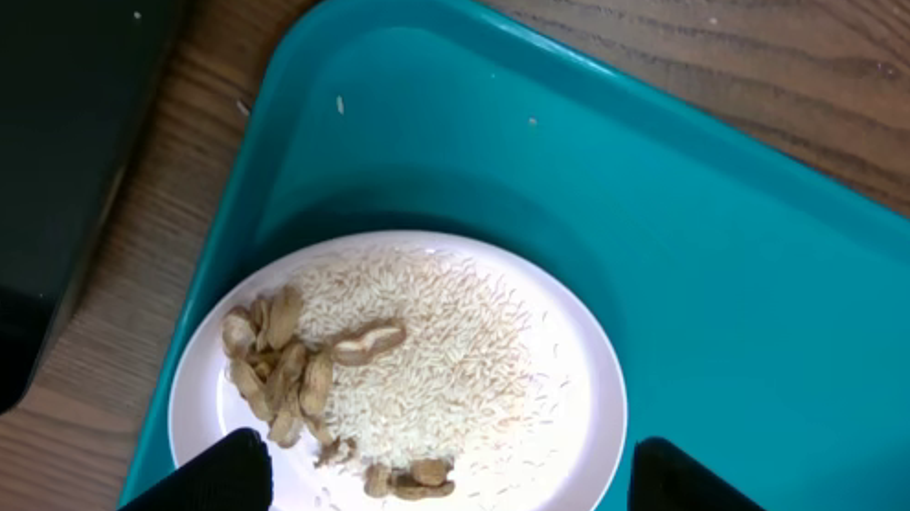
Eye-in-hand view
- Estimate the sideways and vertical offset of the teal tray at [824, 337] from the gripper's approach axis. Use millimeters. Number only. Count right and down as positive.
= (166, 79)
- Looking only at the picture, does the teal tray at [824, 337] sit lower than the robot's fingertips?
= no
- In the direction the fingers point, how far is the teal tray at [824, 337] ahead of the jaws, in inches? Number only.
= 5.9
